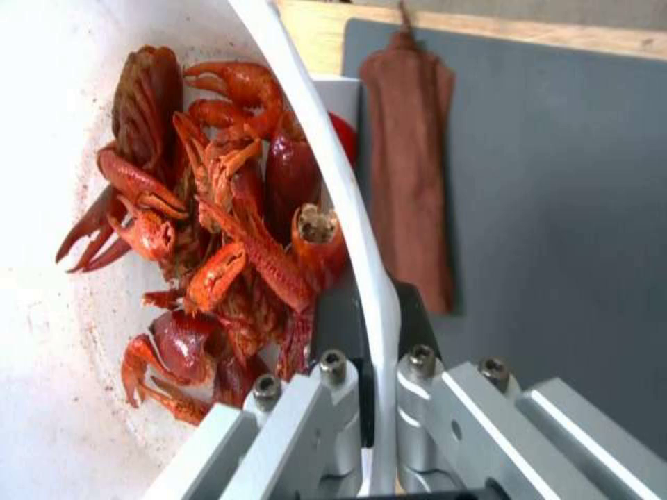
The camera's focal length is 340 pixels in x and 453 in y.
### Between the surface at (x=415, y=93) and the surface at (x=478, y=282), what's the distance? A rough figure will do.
14 centimeters

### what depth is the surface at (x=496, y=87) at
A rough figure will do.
28 centimeters

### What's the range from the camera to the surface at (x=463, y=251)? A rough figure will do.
33 centimeters

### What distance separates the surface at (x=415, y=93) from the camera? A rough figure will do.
31 centimeters

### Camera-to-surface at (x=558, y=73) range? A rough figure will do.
24 centimeters

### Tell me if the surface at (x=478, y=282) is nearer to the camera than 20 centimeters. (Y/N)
N

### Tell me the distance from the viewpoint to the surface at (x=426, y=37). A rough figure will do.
33 centimeters

